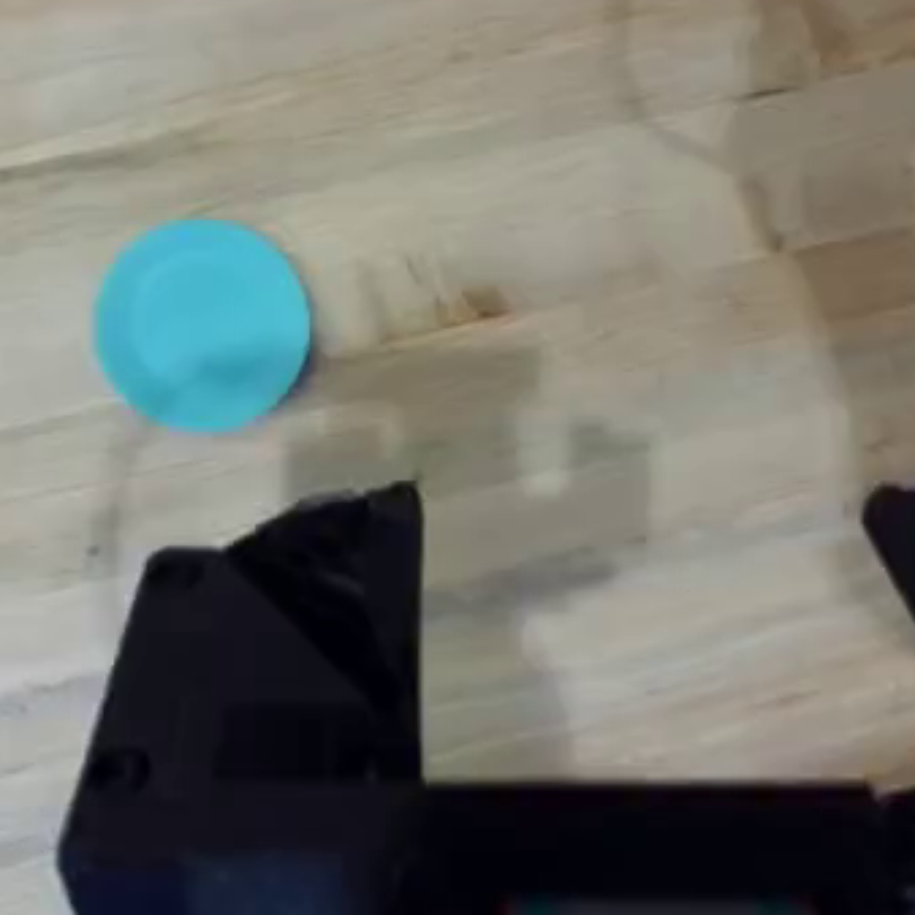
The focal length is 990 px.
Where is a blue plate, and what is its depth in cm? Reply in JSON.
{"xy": [202, 302], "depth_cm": 53.8}
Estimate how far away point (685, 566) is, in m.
0.561
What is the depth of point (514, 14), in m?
0.554
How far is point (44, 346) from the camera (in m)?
0.538
